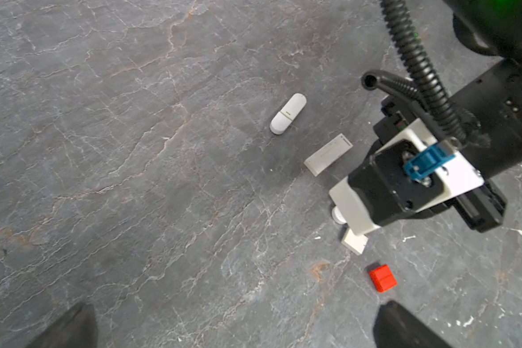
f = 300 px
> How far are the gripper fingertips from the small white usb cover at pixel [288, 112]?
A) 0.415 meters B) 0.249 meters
B) 0.249 meters
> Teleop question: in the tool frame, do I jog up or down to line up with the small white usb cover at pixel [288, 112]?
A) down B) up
A) down
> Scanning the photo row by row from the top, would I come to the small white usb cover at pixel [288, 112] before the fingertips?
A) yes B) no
A) yes
